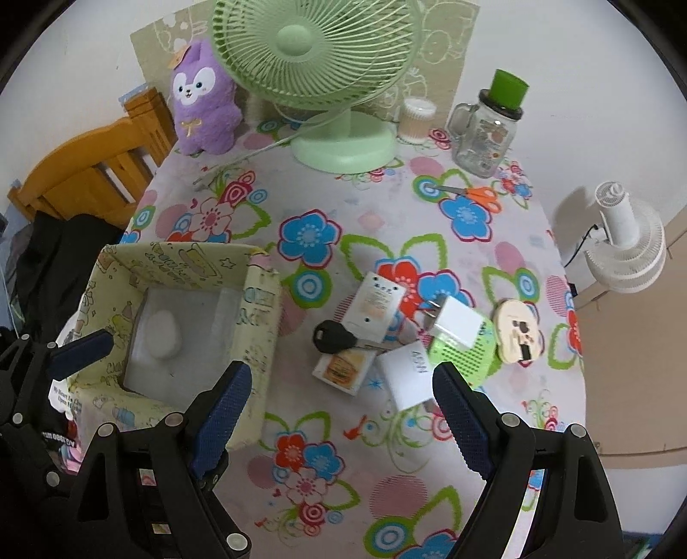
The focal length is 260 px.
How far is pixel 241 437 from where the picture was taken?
171 mm

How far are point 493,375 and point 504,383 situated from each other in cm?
2.0

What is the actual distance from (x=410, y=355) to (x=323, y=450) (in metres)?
0.124

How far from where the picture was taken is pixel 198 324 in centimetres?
26.1

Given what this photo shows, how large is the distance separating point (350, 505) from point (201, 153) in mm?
577

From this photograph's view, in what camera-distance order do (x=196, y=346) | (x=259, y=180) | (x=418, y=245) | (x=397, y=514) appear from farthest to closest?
(x=259, y=180) > (x=418, y=245) > (x=196, y=346) > (x=397, y=514)

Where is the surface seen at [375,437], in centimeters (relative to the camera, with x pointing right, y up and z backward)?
(3.3, -13.9, -22.9)

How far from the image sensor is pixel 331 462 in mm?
219

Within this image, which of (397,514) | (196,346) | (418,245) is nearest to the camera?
(397,514)

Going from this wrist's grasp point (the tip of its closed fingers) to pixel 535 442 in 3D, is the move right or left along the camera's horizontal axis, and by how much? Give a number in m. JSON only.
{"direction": "right", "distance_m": 0.058}

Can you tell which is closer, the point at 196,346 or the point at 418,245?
the point at 196,346

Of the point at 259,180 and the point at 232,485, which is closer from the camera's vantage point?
the point at 232,485

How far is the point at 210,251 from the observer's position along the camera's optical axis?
197mm

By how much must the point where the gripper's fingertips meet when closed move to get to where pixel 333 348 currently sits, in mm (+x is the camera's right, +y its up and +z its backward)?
(-8, -13, -110)

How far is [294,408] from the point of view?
0.239 meters

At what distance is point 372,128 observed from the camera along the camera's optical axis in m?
0.377

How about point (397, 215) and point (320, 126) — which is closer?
point (397, 215)

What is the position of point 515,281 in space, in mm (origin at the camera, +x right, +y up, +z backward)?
(230, 17, -297)

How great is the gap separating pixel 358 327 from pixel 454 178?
0.967ft

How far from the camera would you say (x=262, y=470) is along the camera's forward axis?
212mm

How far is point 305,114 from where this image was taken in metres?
0.427

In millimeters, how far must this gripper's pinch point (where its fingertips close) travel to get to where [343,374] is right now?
111

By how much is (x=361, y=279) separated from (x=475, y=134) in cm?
28.7

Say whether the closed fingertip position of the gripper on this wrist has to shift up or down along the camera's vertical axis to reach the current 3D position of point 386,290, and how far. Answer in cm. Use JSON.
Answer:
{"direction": "up", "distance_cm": 4.0}

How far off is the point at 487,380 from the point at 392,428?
11.8 centimetres

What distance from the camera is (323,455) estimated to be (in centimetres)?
22.2

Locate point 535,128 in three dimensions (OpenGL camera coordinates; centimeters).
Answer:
(41.9, 35.8, -37.0)
